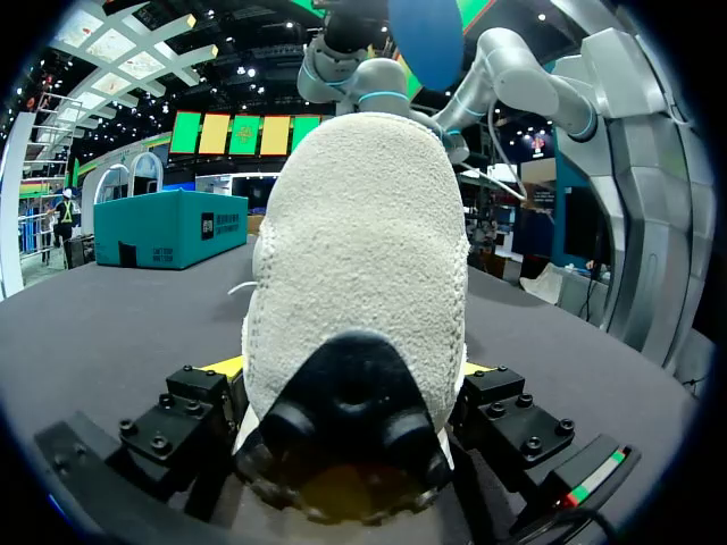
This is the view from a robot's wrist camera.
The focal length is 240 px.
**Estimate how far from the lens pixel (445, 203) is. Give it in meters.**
0.066 meters

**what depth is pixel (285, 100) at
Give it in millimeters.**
4557 millimeters

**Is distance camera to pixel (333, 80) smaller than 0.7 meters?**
yes

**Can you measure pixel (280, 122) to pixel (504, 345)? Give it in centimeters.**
591.8 centimeters

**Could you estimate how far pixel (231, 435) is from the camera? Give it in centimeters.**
6.2 centimeters

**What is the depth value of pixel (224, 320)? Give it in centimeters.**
19.7 centimeters

